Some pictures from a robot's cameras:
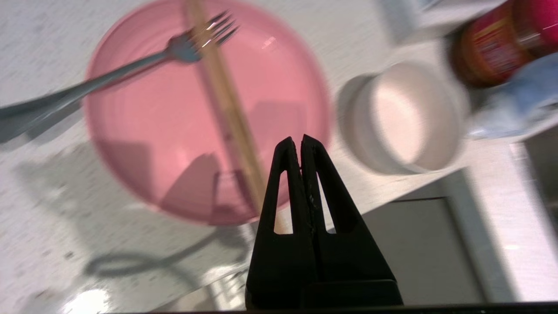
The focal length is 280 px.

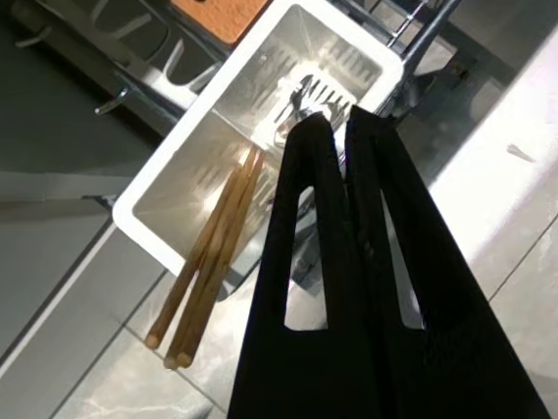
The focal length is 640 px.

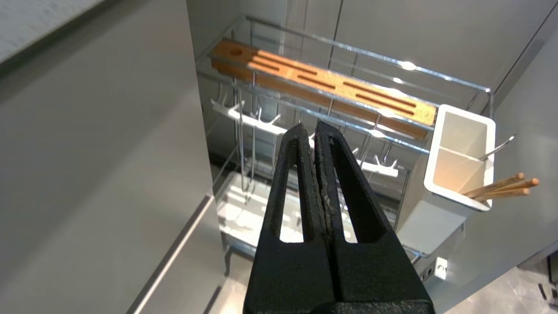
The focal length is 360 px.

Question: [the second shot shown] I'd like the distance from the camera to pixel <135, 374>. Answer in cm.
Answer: 97.4 centimetres

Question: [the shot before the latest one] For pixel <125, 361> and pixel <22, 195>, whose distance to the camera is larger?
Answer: pixel <125, 361>

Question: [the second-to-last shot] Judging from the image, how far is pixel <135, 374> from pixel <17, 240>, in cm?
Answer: 60.4 centimetres

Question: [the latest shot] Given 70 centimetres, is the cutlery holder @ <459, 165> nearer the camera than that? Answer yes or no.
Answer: yes

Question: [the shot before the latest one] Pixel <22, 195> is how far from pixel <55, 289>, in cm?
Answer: 15.7 centimetres

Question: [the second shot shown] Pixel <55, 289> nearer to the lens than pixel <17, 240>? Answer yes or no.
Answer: no

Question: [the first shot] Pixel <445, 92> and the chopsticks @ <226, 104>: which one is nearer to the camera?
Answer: the chopsticks @ <226, 104>

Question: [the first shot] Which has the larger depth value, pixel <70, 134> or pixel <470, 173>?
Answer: pixel <470, 173>

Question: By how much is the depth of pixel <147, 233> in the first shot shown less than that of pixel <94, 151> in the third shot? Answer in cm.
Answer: 5.7 centimetres

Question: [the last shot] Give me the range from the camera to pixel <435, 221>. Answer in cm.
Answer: 46.6 centimetres

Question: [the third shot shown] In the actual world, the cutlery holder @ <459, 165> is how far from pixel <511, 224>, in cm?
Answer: 9.1 centimetres

